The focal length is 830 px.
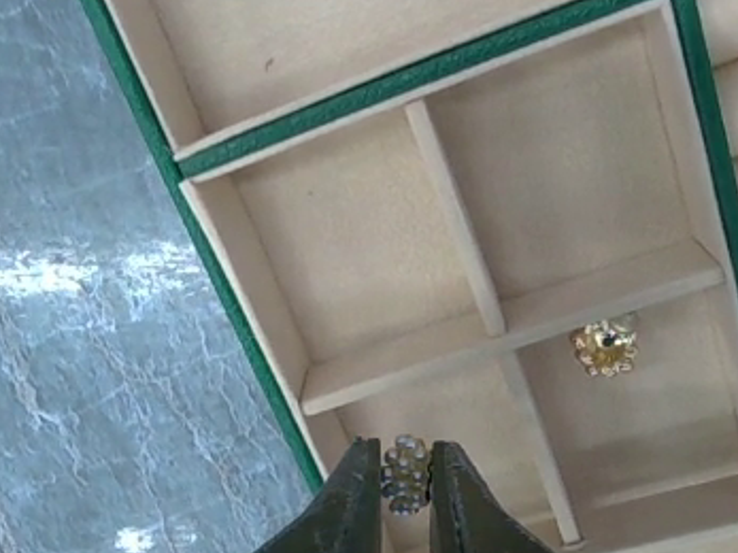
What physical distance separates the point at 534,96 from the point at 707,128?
3.1 cm

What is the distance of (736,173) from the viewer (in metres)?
0.137

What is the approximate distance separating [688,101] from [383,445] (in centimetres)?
9.0

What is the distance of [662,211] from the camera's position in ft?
0.502

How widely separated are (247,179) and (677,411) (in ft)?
0.321

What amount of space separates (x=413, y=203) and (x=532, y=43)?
0.130 feet

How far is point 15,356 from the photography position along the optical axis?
181 mm

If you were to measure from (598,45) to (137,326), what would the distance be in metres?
0.106

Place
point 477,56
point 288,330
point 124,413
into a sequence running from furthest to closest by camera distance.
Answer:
point 124,413 → point 288,330 → point 477,56

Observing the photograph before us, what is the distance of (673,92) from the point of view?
138 millimetres

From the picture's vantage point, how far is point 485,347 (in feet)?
0.489

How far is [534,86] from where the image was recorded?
149mm

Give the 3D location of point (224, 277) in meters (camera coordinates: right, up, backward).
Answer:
(-0.025, 0.000, -0.145)

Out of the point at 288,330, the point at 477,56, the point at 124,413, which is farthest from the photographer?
the point at 124,413

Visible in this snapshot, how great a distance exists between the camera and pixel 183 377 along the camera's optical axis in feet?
0.588

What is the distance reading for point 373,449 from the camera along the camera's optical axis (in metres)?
0.142

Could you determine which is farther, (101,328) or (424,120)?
(101,328)

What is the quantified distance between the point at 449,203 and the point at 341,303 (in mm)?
35

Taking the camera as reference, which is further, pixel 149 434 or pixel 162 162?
pixel 149 434

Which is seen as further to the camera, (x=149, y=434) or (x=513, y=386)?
(x=149, y=434)

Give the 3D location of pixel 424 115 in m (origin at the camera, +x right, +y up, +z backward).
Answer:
(0.009, 0.026, -0.138)

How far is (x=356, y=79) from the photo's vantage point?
13.4cm

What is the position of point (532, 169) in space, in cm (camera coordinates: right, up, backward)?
(3.0, 2.0, -15.4)
